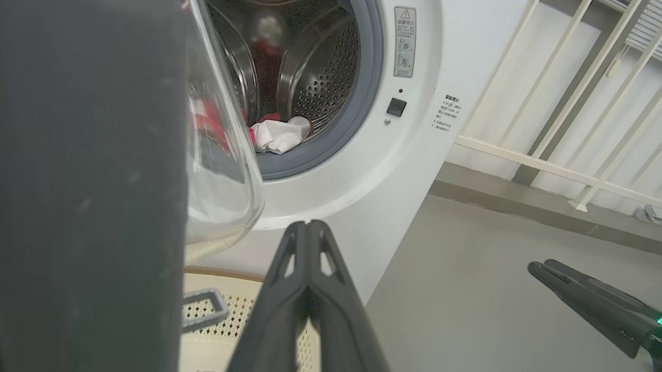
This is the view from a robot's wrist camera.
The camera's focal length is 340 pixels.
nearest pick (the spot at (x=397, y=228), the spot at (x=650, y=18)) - The spot at (x=397, y=228).
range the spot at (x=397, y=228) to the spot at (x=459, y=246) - 75.5 cm.
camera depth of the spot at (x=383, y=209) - 50.6 cm.
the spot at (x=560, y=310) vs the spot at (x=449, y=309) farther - The spot at (x=560, y=310).
